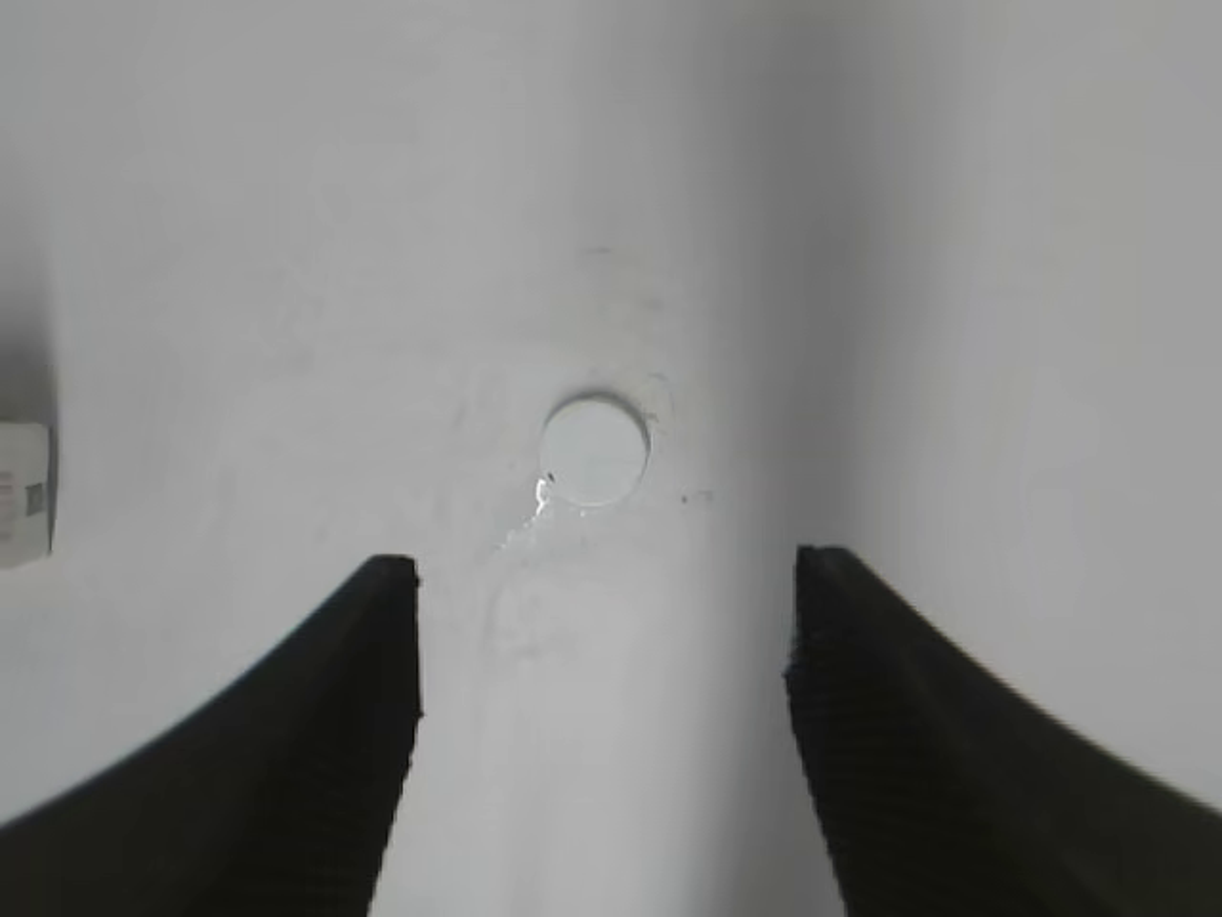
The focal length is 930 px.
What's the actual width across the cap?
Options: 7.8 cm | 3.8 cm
3.8 cm
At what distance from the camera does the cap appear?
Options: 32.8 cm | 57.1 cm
32.8 cm
